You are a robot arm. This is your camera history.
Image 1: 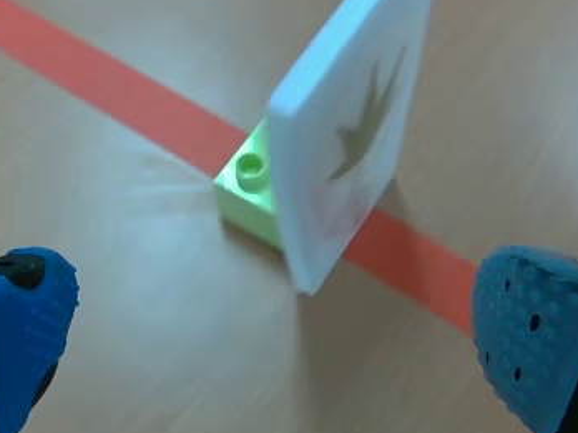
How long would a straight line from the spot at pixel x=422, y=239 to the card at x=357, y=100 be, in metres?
0.08

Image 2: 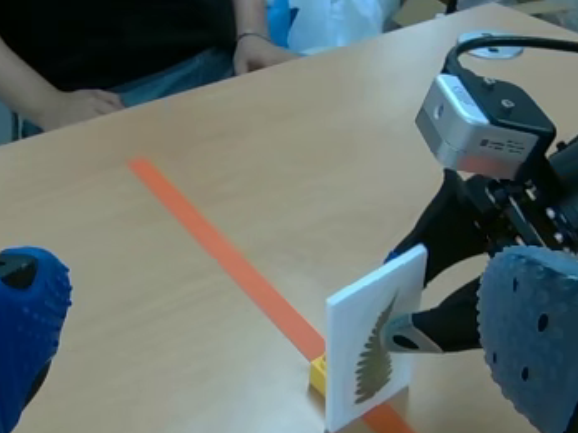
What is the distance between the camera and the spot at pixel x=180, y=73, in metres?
1.00

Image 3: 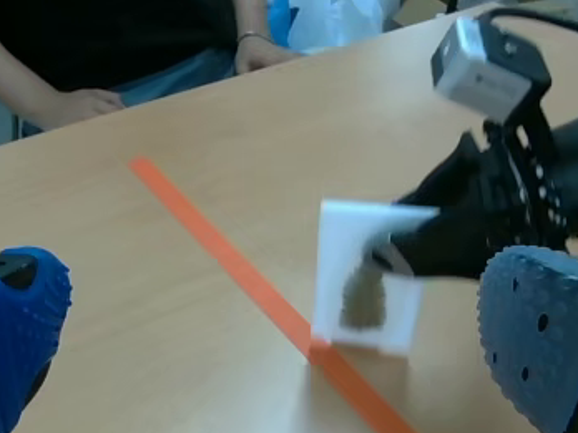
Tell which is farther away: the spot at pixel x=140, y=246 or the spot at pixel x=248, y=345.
spot at pixel x=140, y=246

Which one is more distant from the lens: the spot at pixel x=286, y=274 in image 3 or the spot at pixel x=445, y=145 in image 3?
spot at pixel x=445, y=145 in image 3

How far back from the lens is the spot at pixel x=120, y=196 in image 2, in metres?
0.55

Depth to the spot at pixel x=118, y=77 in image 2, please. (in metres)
0.95

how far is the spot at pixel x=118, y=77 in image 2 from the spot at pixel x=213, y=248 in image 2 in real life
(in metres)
0.54

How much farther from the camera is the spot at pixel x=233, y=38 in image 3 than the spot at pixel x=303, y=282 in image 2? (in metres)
0.59

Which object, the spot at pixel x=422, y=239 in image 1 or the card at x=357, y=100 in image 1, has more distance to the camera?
spot at pixel x=422, y=239 in image 1

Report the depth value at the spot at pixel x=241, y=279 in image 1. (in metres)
0.19

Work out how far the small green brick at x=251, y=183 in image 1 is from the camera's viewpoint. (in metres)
0.17

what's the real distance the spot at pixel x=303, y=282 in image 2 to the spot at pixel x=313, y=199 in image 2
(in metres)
0.10

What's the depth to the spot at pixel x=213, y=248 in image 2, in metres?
0.50

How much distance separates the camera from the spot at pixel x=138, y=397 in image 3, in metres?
0.39

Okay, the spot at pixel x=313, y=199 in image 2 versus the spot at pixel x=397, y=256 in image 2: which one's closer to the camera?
spot at pixel x=397, y=256 in image 2

